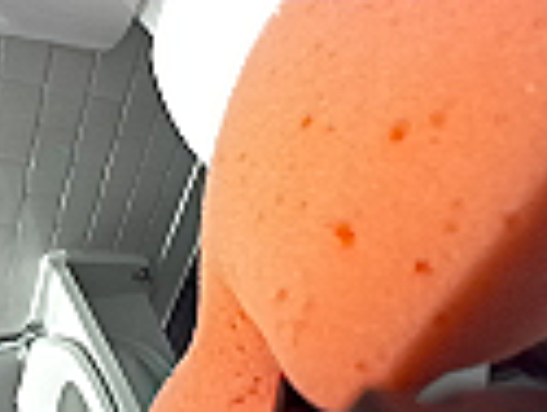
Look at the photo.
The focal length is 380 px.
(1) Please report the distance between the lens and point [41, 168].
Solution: 29.9 inches.
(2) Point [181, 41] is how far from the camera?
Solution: 16.1 inches.
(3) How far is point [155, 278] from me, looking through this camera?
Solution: 45.0 inches.
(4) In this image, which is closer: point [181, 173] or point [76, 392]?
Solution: Point [76, 392].
